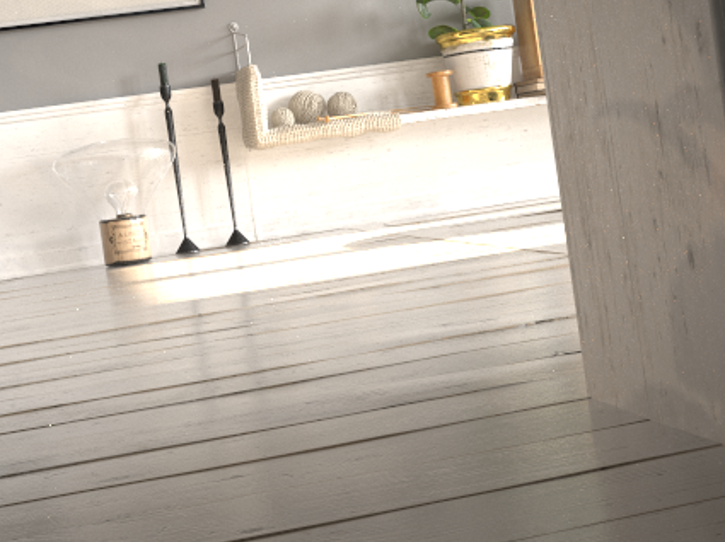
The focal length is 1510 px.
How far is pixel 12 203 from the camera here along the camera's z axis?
5.44 meters

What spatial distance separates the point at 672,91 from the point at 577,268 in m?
0.35

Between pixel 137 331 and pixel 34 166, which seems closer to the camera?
pixel 137 331

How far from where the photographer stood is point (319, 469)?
1504mm

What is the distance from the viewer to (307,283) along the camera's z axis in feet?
11.7

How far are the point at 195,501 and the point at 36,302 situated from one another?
9.27 ft

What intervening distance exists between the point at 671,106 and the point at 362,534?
47 cm

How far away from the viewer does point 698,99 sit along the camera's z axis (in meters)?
1.29

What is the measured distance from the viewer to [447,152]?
5.79 metres

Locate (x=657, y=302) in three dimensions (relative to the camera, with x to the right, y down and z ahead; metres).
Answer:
(0.28, 0.03, 1.45)

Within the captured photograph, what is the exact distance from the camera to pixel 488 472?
138cm

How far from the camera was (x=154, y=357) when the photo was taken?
8.45ft

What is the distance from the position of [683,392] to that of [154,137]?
429 cm

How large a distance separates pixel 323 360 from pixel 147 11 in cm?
348

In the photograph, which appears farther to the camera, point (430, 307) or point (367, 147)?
point (367, 147)

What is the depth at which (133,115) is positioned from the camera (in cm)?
552

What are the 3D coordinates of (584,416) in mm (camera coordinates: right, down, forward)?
(229, 149, 1572)

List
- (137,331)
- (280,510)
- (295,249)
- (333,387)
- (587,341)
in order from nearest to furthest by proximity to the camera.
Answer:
(280,510), (587,341), (333,387), (137,331), (295,249)

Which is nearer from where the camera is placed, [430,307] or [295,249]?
[430,307]

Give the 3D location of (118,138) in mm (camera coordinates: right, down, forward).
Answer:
(-894, -485, 5509)

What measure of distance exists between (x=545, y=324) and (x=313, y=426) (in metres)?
0.67

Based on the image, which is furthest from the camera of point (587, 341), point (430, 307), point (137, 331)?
point (137, 331)

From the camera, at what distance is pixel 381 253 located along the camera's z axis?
13.7ft
